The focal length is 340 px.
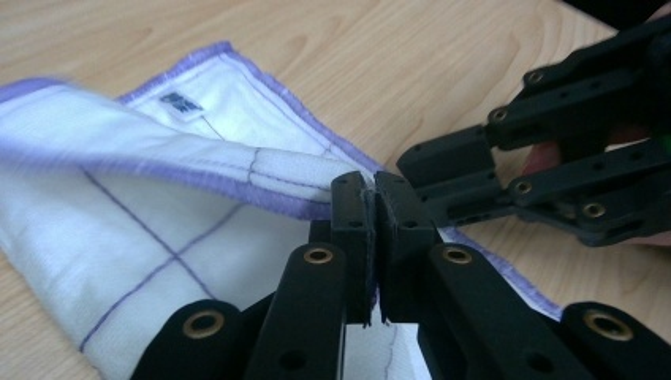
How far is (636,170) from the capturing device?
10.5 cm

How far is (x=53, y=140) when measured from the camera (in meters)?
0.132

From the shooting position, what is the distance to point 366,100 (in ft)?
0.649

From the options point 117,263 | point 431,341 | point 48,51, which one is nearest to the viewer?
point 431,341

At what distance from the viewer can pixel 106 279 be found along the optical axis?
0.120 meters

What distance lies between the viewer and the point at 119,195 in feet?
0.455

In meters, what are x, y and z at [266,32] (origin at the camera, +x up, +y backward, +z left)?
(0.099, -0.216, 0.043)

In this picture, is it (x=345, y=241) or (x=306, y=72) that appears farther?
(x=306, y=72)

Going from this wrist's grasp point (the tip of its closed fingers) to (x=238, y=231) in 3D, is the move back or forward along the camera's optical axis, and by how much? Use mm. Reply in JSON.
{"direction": "forward", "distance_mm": 18}

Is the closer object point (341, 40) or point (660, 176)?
point (660, 176)

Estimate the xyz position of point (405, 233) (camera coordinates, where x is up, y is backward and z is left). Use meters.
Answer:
(-0.010, -0.076, -0.016)

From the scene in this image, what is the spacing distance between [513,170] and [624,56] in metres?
0.073

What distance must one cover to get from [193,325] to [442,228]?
123 mm

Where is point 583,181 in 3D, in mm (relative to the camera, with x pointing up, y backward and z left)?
(3, -111, -81)

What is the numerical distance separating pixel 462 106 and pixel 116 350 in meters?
0.204

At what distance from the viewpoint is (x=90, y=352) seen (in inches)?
4.36

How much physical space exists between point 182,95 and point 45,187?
0.070 m

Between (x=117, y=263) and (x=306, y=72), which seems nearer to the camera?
(x=117, y=263)

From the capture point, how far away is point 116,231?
0.131 m

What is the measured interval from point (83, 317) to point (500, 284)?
0.128 metres

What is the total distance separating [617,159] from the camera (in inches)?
4.31

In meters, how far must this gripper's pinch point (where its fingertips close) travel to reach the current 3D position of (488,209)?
0.053

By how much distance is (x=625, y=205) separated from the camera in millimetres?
104

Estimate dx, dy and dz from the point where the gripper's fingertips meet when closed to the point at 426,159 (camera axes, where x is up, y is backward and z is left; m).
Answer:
(0.020, -0.036, -0.029)

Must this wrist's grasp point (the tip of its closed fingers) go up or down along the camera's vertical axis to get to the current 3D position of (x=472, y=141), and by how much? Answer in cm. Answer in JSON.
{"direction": "up", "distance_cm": 2.6}

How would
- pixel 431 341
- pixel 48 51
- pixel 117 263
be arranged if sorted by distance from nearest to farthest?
pixel 431 341
pixel 117 263
pixel 48 51

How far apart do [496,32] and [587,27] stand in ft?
0.312
